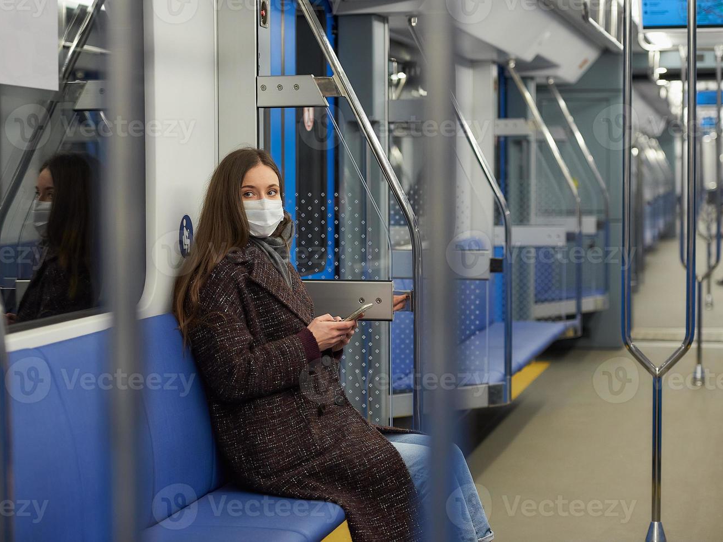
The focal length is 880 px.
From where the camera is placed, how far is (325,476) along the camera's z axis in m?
2.38

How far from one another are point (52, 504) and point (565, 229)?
4.47 metres

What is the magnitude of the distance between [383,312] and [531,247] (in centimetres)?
383

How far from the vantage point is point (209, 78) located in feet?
9.47

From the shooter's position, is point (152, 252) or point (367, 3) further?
point (367, 3)

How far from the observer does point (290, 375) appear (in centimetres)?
237

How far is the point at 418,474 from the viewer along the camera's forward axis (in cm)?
251

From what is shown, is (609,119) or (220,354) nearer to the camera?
(220,354)

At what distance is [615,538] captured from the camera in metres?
3.27

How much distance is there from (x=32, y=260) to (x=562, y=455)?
119 inches

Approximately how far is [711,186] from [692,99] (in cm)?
1757

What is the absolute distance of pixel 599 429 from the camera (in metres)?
4.84

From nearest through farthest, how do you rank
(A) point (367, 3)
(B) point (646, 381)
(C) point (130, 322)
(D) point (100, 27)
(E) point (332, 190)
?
(C) point (130, 322) → (D) point (100, 27) → (E) point (332, 190) → (A) point (367, 3) → (B) point (646, 381)

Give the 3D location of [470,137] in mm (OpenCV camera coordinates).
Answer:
(482, -591, 3909)

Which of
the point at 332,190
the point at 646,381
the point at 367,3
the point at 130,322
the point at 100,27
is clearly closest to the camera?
the point at 130,322

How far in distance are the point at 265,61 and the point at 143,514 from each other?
7.44 feet

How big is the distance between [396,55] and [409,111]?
0.55 metres

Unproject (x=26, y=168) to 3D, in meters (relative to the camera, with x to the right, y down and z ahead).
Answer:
(-0.76, -0.23, 2.02)

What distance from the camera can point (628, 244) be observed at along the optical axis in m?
2.89

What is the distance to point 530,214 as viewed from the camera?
21.8 feet

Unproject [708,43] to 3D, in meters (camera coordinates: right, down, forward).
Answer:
(2.36, -1.54, 6.00)

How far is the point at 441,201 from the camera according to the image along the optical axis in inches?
33.9
